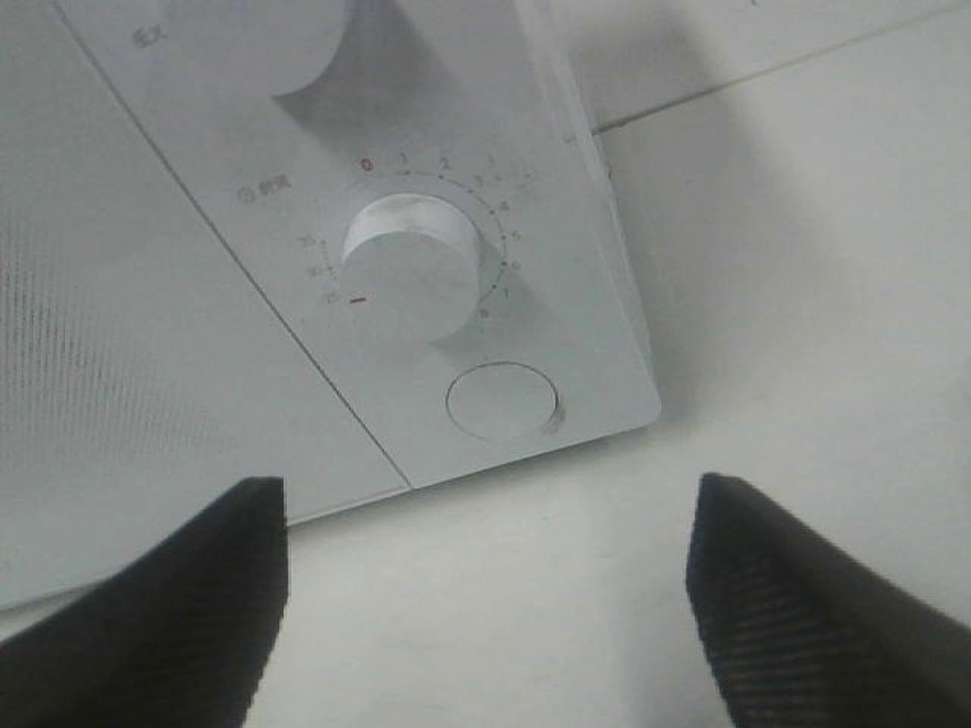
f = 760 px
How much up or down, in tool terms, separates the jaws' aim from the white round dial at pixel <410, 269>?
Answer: Up by 21 millimetres.
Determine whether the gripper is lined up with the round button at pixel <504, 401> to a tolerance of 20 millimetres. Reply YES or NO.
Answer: NO.
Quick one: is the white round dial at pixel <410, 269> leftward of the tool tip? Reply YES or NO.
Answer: YES.
